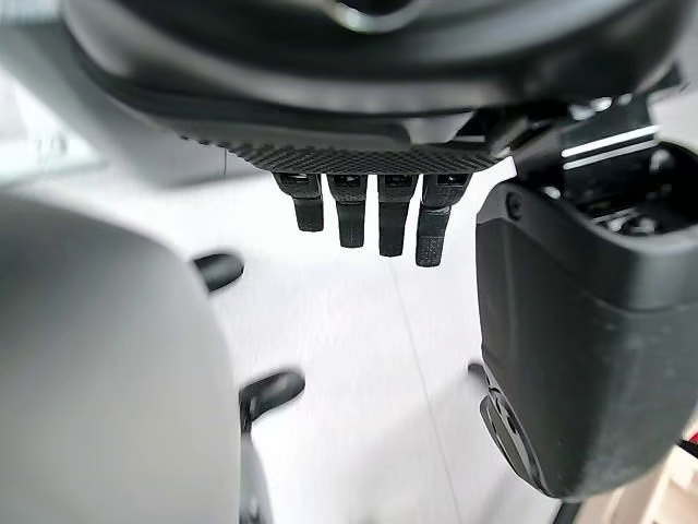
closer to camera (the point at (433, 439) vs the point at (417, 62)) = the point at (417, 62)
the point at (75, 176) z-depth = 0.464 m
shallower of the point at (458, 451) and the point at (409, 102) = the point at (409, 102)
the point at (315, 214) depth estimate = 0.167 m
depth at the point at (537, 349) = 0.066 m
